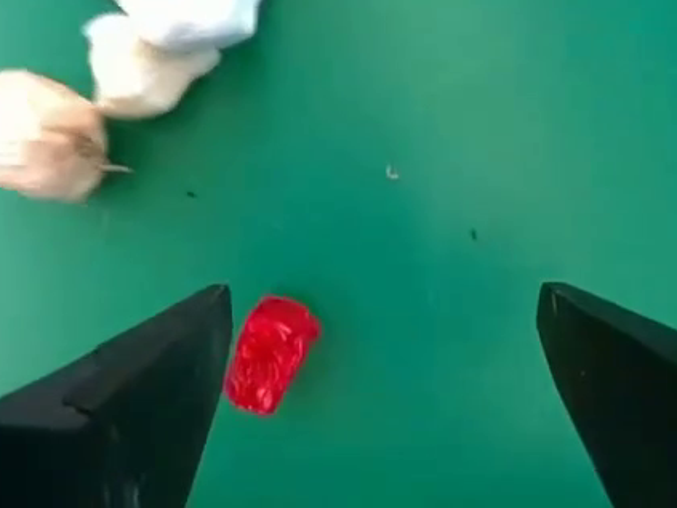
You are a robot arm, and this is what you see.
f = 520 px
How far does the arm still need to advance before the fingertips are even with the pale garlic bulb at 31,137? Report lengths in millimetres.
~59 millimetres.
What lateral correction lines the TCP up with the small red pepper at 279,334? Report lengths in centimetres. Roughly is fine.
Left 3 centimetres.
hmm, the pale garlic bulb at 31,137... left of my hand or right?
Left.
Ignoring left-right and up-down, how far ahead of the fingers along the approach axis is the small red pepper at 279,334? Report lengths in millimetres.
~42 millimetres.
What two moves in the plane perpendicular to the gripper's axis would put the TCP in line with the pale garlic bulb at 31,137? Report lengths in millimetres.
Left 102 millimetres, then up 25 millimetres.
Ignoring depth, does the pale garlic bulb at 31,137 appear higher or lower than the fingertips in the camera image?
Higher.
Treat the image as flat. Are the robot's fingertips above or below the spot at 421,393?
Above.
